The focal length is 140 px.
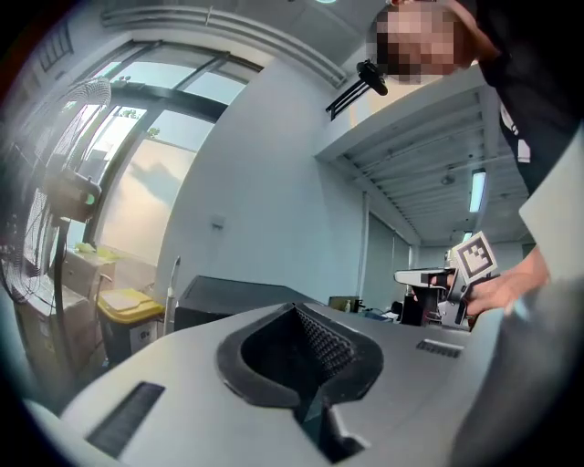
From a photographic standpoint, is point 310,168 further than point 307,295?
Yes

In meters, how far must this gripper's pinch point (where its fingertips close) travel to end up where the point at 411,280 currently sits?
0.235

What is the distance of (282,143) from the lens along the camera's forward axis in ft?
4.611

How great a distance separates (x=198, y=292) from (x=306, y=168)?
63.17 inches

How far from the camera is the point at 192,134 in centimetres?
120.4

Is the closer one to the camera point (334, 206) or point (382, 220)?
point (334, 206)

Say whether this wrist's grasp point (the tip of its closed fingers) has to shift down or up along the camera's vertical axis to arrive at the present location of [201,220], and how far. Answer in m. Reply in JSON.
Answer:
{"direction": "up", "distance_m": 0.175}

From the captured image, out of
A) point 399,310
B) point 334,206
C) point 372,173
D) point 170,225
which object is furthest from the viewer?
point 399,310

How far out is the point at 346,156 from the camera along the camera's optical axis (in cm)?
184.0

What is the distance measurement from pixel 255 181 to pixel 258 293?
3.222ft

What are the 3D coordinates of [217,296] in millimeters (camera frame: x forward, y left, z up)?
(477, 290, -240)

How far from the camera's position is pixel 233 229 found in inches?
42.98

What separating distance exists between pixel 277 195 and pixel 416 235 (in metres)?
5.347

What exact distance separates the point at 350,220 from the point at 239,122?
6.184ft

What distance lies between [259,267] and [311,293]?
682 millimetres

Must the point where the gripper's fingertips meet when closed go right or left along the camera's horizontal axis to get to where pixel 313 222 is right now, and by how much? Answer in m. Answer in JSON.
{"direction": "right", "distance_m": 0.239}

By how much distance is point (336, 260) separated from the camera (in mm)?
1707

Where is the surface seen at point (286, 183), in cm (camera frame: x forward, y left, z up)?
(139.7, 5.0, 55.0)

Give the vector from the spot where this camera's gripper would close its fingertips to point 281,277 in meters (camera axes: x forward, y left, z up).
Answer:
(1.182, 0.106, -0.352)

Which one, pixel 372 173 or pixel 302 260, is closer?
pixel 302 260

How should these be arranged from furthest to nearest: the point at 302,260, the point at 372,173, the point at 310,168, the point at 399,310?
the point at 399,310
the point at 372,173
the point at 310,168
the point at 302,260

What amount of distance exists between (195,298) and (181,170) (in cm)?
145.4

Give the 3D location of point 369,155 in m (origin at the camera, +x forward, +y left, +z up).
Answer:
(1.698, -1.134, 1.181)

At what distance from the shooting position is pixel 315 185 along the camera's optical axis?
160.6cm

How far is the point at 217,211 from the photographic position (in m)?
1.034

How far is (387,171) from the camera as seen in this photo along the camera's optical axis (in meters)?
1.865

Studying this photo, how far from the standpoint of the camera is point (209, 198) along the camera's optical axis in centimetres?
100.2
